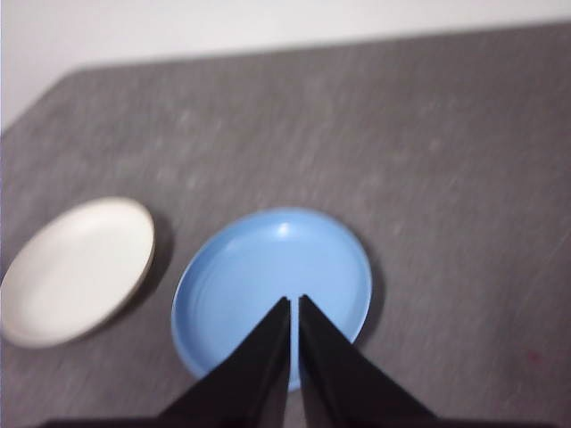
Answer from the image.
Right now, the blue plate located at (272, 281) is 30 centimetres from the gripper tips.
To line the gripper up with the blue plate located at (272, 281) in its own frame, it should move 2 centimetres left and 15 centimetres down.
